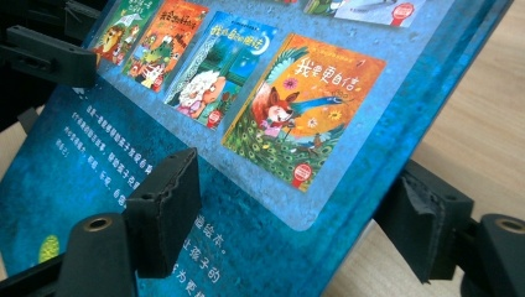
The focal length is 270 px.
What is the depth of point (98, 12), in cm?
19.6
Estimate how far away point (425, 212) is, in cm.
6.7
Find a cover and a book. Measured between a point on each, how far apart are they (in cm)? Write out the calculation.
Cover: pixel (270, 240), depth ≈ 8.2 cm
Book: pixel (294, 118), depth ≈ 8.8 cm
Gap in the image plane ≈ 3.9 cm
Depth gap = 8.8 − 8.2 = 0.6 cm
Total distance = √(gap in the image plane² + depth gap²) = √(3.9² + 0.6²) = 3.9 cm
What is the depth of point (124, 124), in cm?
14.1
